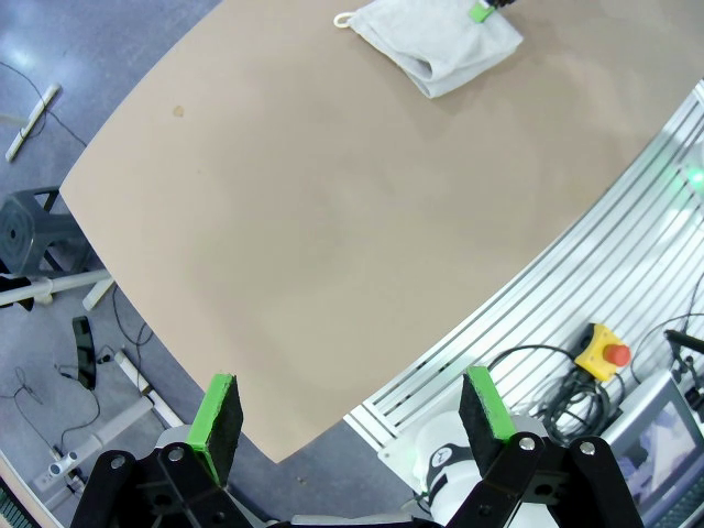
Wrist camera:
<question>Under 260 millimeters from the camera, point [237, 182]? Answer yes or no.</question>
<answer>No.</answer>
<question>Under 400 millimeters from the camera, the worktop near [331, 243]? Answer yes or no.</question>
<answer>No.</answer>
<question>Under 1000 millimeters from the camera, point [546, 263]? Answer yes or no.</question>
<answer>Yes.</answer>
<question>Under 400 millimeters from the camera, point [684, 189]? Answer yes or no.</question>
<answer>No.</answer>
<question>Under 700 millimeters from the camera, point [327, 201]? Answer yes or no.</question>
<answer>Yes.</answer>
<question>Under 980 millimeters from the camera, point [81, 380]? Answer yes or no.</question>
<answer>No.</answer>
